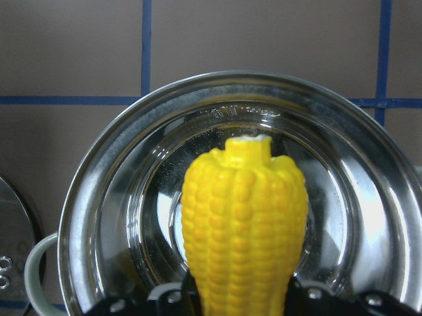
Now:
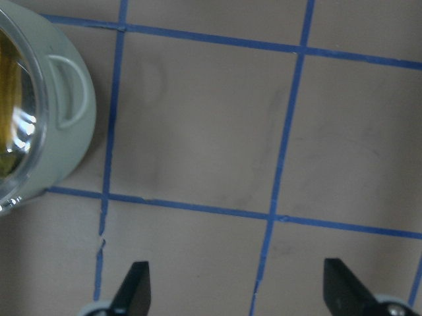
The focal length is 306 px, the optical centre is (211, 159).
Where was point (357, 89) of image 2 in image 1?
out of view
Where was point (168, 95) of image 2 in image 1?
out of view
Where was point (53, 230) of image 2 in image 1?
out of view
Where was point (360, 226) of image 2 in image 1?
out of view
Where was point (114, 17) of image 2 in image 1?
[370, 94]
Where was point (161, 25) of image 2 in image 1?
out of view
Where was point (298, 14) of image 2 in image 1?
out of view
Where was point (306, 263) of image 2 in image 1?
out of view
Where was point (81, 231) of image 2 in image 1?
out of view
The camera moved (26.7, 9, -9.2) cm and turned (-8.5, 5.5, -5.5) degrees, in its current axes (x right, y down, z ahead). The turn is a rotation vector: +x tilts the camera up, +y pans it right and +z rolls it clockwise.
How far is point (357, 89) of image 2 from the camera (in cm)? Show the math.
In image 1: out of view, so can't triangulate
Depth by eye ≈ 41.4 cm
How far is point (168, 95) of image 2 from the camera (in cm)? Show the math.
In image 1: out of view, so can't triangulate
Depth by eye ≈ 42.0 cm
